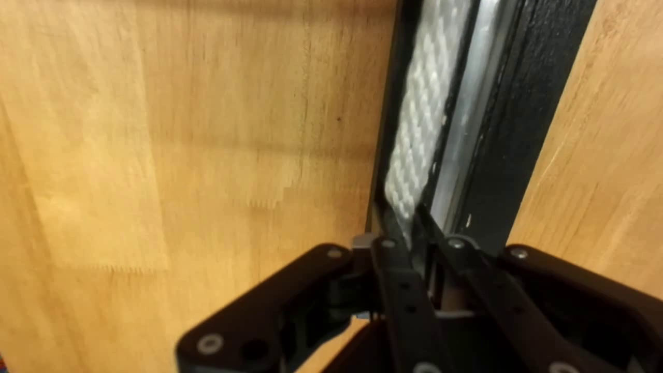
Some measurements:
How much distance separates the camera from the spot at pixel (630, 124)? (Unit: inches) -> 8.4
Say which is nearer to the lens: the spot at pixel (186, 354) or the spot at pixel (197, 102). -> spot at pixel (186, 354)
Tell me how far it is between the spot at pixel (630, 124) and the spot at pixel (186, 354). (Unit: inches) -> 9.8
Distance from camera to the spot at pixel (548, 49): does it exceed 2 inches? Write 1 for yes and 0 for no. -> 1
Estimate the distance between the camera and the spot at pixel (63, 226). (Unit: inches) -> 9.7
